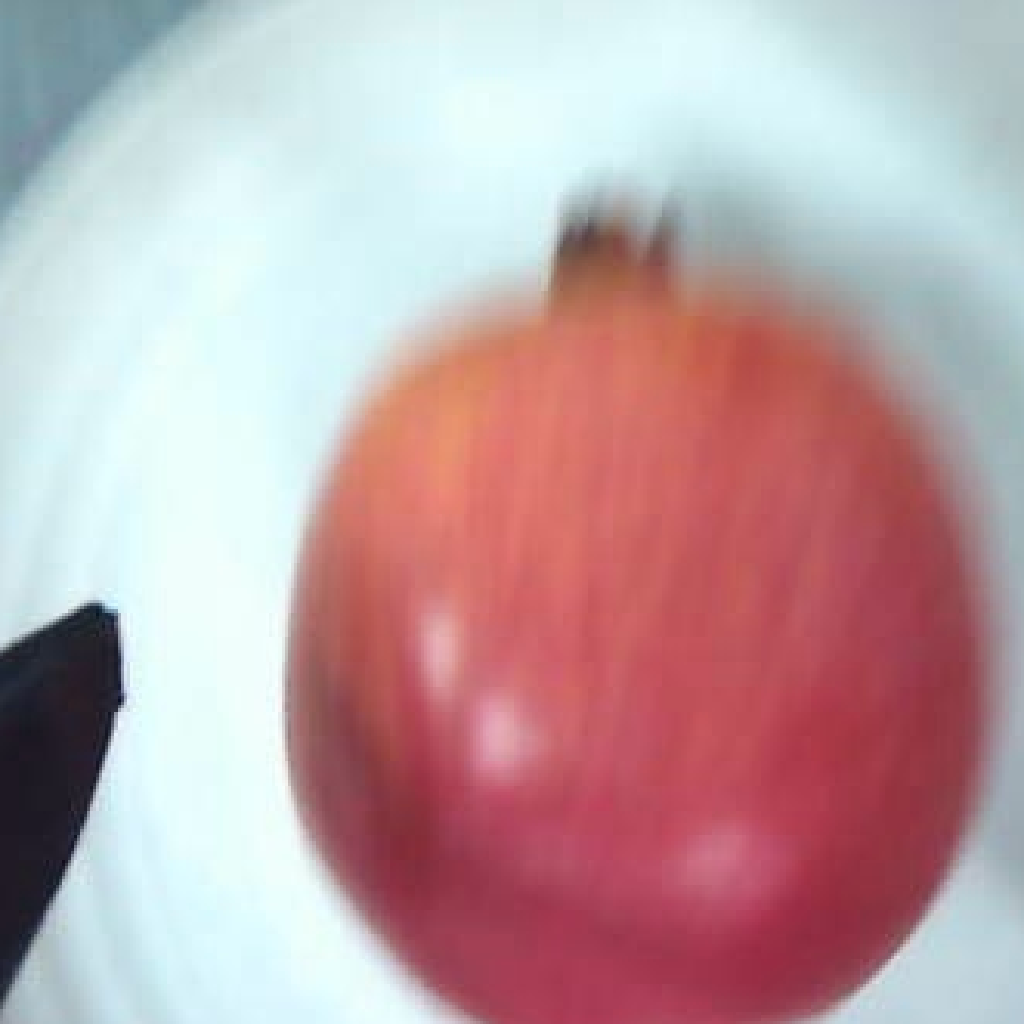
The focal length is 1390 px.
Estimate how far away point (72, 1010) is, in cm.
18.9
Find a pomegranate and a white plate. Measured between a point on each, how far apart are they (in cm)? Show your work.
Pomegranate: at (635, 694), depth ≈ 12.3 cm
White plate: at (904, 91), depth ≈ 20.5 cm
Offset across the image ≈ 7.7 cm
Depth offset = 20.5 - 12.3 = 8.2 cm
Distance = √(offset across the image² + depth offset²) = √(7.7² + 8.2²) = 11.2 cm
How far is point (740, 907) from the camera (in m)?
0.12
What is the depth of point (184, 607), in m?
0.20
